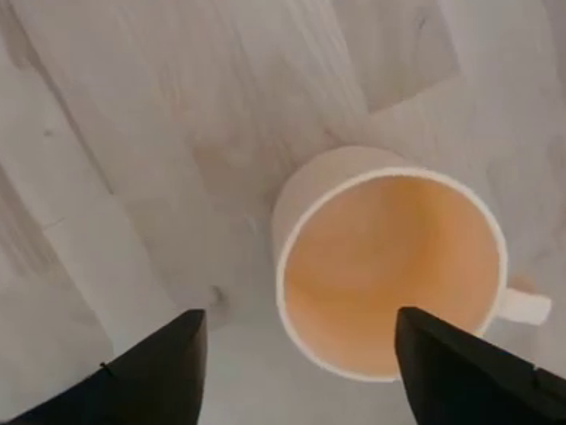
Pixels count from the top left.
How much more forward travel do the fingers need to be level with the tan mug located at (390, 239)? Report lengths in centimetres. 14.9 centimetres
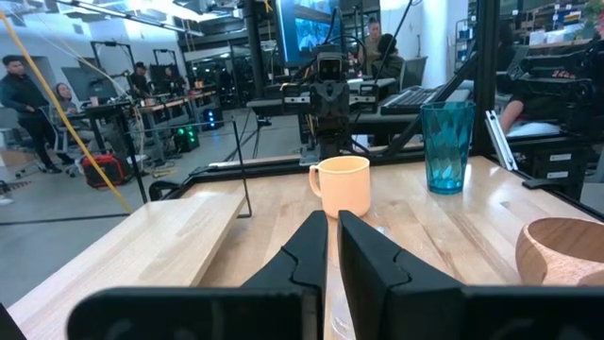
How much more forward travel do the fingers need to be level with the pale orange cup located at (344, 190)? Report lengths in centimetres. 34.6 centimetres
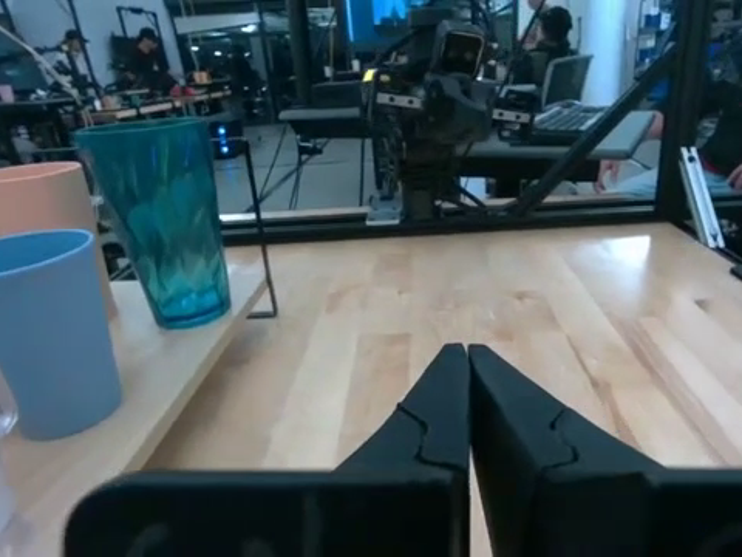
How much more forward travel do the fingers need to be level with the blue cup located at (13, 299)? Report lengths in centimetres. 12.9 centimetres
